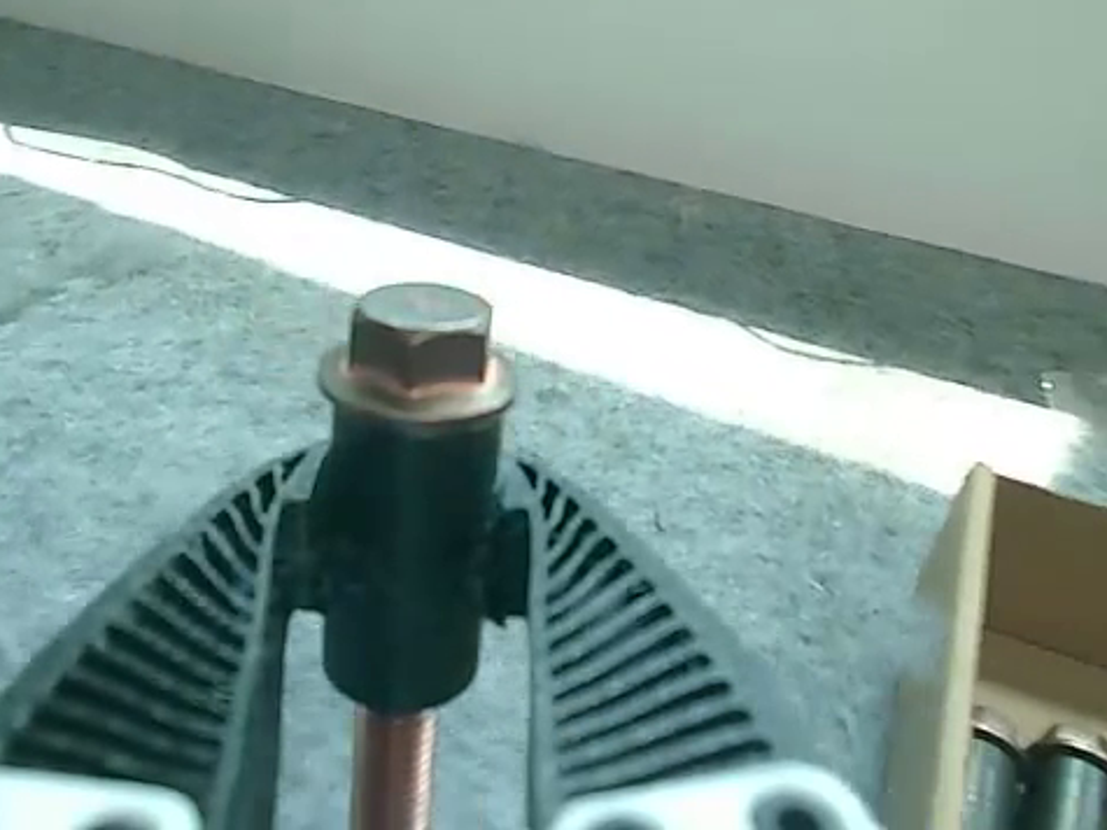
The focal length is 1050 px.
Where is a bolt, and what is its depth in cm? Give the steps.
Position in the image: (422, 343)
Edges: (350, 335), (490, 335)
Apparent size = 490 - 350 = 140 px
Real size ≈ 1.4 cm
Depth = focal length × real size / apparent size = 1050 × 1.4 / 140 = 10.5 cm
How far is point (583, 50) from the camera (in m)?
0.478
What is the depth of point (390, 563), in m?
0.112
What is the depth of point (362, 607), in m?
0.115
